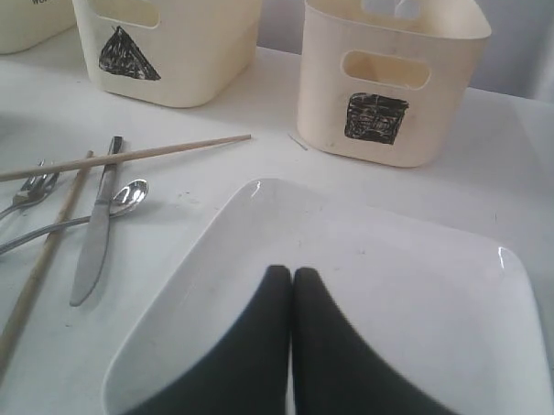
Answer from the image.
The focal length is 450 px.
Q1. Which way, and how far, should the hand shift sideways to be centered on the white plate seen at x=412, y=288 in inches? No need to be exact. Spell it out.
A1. right: four inches

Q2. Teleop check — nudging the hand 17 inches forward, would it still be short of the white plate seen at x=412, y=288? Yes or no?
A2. no

